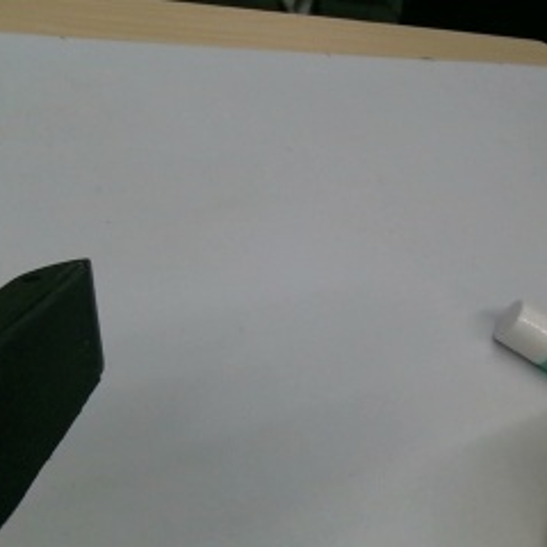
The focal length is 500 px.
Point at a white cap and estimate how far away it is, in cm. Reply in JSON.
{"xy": [529, 331], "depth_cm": 25.7}
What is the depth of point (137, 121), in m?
0.289
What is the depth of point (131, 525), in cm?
17.1
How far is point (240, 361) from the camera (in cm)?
22.0
